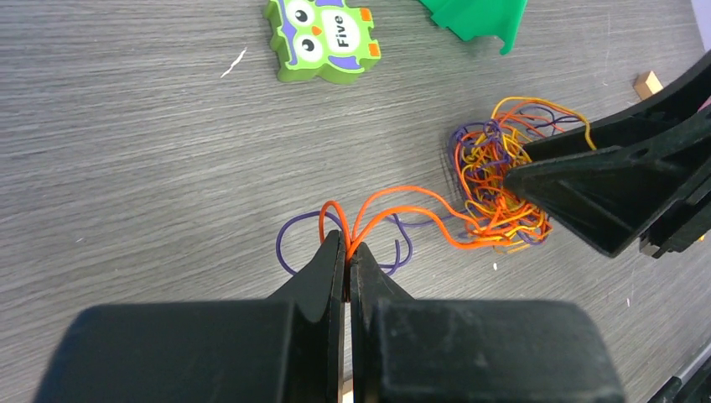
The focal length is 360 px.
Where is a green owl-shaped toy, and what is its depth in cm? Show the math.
Position in the image: (324, 46)
Endpoints: (271, 41), (376, 41)
Span in the image = 376 - 271 = 105 px
True span: about 7.0 cm
Distance = focal length * true span / span in the image = 360 * 7.0 / 105 = 24.0 cm
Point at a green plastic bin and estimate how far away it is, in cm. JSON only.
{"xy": [474, 18], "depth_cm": 27.8}
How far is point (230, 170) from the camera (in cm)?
21.0
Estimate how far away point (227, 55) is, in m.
0.22
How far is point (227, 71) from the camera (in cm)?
21.6
